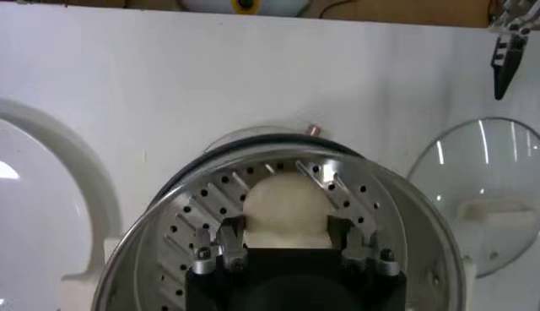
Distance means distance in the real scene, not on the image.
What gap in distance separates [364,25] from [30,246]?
0.562 metres

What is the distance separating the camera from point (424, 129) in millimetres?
433

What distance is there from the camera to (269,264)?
0.484 feet

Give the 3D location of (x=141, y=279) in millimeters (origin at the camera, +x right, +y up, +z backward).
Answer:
(-119, -110, -247)

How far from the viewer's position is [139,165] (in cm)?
38.5

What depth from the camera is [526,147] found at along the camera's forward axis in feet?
1.504

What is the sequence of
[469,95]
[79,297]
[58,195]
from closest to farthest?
[79,297], [58,195], [469,95]

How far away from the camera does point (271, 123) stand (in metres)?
0.399

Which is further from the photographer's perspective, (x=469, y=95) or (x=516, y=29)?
(x=469, y=95)

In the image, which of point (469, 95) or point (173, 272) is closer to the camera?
point (173, 272)

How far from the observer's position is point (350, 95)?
0.407m

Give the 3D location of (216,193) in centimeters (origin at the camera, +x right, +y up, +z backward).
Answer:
(-5.4, -3.6, -26.5)

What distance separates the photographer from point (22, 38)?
336mm

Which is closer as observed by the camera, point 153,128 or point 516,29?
point 516,29

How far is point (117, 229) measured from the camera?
0.399 meters

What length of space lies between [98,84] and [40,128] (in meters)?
0.095

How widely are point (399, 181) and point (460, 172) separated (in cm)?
33.3

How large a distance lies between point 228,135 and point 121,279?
0.719 ft

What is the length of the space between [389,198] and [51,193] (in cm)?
42.5

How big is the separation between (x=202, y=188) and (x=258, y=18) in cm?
24.5

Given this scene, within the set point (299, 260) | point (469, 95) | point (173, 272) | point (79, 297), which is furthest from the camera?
point (469, 95)

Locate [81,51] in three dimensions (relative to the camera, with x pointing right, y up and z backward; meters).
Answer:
(-0.243, 0.134, -0.347)

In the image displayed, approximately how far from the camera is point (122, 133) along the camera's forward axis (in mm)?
374
